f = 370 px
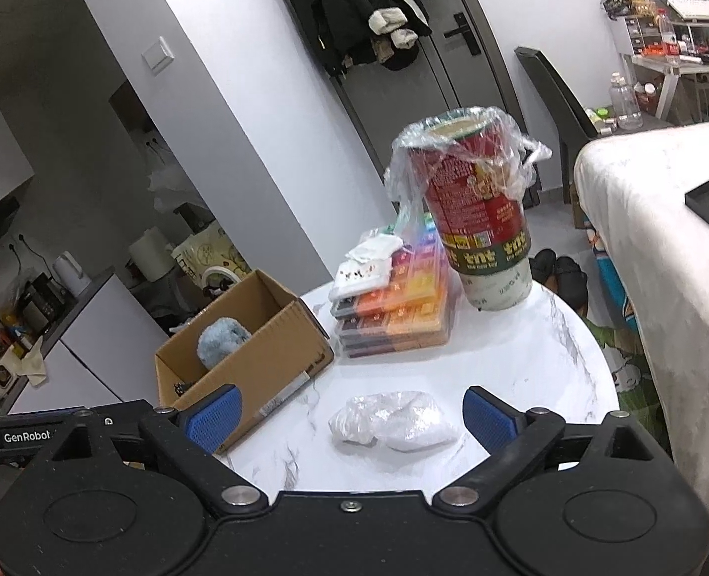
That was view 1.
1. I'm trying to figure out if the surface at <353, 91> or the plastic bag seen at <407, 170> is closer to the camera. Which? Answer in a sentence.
Comparing how far the surface at <353, 91> and the plastic bag seen at <407, 170> are from the camera, the nearer is the plastic bag seen at <407, 170>.
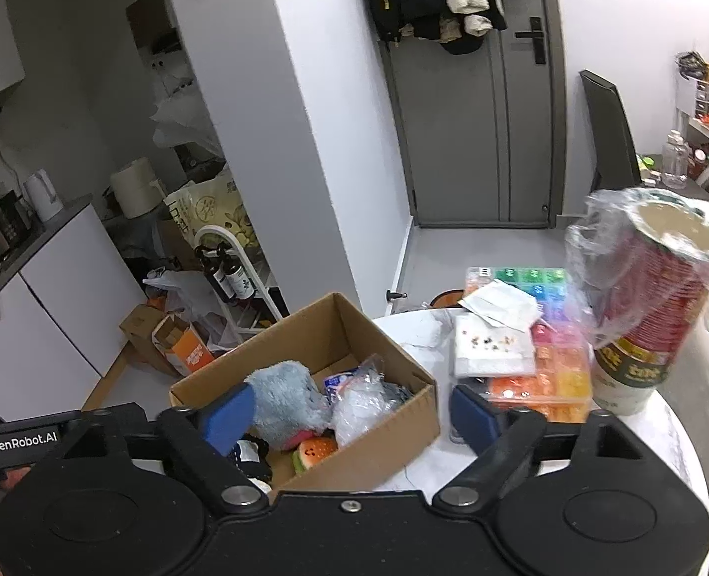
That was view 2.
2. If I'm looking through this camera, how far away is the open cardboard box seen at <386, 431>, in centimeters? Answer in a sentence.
Judging by eye, the open cardboard box seen at <386, 431> is 26.2 centimeters from the camera.
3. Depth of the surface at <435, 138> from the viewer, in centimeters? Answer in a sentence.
The surface at <435, 138> has a depth from the camera of 160.0 centimeters.
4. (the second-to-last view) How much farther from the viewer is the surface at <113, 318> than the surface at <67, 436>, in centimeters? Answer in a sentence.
Behind the surface at <67, 436>, at a greater camera distance, sits the surface at <113, 318>, by 149.9 centimeters.
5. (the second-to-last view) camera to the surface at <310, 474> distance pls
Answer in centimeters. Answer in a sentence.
Judging by eye, the surface at <310, 474> is 33.3 centimeters from the camera.
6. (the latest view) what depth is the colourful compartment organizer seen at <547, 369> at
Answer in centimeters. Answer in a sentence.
The depth of the colourful compartment organizer seen at <547, 369> is 29.9 centimeters.
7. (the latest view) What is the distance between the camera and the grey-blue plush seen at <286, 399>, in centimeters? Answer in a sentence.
The grey-blue plush seen at <286, 399> is at a depth of 30.4 centimeters.
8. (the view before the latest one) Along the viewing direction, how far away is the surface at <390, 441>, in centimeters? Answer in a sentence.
In camera coordinates, the surface at <390, 441> has a depth of 29.1 centimeters.
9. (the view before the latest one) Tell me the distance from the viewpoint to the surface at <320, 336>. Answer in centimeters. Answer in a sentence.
From the lens, the surface at <320, 336> is about 42.6 centimeters away.
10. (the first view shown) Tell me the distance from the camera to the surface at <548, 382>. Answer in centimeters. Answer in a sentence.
The image puts the surface at <548, 382> at a depth of 29.6 centimeters.
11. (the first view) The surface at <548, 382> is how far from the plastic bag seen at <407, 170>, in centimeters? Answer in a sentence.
The 3D distance between the plastic bag seen at <407, 170> and the surface at <548, 382> comes to 23.6 centimeters.
